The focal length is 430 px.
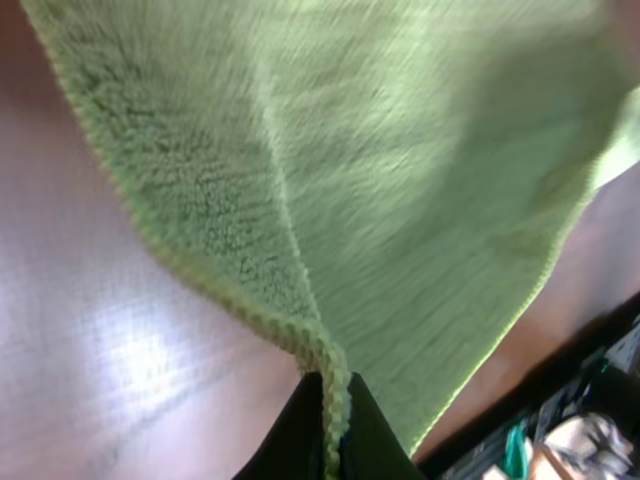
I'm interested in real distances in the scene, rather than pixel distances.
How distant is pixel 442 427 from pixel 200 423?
24.3cm

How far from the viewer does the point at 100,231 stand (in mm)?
175

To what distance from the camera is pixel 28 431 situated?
0.19 m

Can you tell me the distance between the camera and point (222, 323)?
0.22m

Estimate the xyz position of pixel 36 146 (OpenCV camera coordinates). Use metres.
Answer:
(-0.100, -0.033, 0.154)

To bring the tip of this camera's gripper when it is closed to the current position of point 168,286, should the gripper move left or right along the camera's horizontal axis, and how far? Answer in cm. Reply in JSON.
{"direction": "left", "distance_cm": 7.0}

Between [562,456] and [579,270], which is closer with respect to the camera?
[579,270]

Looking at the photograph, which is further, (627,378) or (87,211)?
(627,378)

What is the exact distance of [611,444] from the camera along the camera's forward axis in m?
0.47

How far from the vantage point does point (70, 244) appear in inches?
6.73

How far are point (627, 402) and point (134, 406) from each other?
18.91 inches

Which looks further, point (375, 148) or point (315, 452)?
point (375, 148)

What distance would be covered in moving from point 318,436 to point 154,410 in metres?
0.18

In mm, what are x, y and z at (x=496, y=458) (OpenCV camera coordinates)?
(182, 225, 439)

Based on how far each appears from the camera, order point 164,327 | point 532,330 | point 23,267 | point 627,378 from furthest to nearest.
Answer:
point 627,378
point 532,330
point 164,327
point 23,267

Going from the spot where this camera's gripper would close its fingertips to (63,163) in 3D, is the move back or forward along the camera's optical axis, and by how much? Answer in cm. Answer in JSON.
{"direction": "forward", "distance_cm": 6.5}

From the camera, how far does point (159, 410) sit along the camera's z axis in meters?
0.22

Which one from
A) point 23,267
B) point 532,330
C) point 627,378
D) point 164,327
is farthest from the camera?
point 627,378

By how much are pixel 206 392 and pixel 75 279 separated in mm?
94

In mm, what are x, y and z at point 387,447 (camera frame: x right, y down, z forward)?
(10, 30, 61)

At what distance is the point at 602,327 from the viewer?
0.52 m

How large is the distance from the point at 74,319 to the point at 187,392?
2.84 inches

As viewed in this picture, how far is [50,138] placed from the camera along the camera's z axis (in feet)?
0.51

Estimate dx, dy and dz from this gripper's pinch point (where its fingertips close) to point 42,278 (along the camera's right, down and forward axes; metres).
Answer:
(-0.109, -0.019, 0.074)

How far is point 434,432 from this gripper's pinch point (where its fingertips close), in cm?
33.7

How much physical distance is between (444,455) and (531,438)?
12.5 cm

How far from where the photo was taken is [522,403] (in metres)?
0.44
